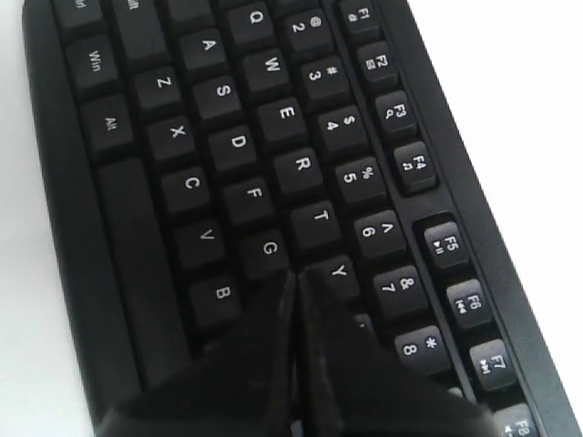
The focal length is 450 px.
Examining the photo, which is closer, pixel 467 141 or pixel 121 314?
pixel 121 314

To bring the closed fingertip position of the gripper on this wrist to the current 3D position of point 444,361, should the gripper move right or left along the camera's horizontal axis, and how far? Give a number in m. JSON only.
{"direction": "right", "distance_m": 0.045}

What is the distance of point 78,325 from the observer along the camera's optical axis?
15.0cm

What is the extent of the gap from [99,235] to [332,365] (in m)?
0.109

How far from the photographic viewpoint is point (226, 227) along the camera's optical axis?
0.149m

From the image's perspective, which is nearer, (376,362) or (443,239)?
(376,362)

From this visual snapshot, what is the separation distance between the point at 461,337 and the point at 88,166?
0.442ft

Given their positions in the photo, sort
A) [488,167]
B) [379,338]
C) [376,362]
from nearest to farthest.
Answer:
[376,362] → [379,338] → [488,167]

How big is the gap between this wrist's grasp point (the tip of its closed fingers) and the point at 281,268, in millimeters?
28

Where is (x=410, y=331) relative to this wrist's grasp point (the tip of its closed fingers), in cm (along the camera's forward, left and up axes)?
(2.1, -3.6, -0.7)

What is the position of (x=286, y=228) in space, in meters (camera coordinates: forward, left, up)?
(0.149, 0.001, -0.010)

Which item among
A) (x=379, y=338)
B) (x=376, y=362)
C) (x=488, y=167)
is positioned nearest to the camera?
(x=376, y=362)

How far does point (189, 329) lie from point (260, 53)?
0.097m

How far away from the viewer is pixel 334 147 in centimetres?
15.2

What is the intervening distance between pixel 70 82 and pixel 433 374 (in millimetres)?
157

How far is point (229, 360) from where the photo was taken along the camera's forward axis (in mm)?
71

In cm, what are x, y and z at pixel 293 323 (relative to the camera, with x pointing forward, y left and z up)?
(9.6, -0.1, -2.6)

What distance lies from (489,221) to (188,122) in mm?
107

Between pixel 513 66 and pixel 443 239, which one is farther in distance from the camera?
pixel 513 66

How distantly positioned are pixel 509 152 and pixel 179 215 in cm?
12.5

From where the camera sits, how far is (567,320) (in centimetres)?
16.2

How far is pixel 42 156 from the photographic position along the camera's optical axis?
6.33 inches

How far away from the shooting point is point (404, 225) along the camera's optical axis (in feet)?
0.489

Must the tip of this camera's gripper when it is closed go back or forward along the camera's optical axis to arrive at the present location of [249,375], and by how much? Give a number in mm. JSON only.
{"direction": "back", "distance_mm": 54}

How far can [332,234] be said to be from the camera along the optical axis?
0.147 metres

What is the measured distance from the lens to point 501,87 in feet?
0.583

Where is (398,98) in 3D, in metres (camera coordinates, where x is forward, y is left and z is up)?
(0.154, -0.037, 0.035)
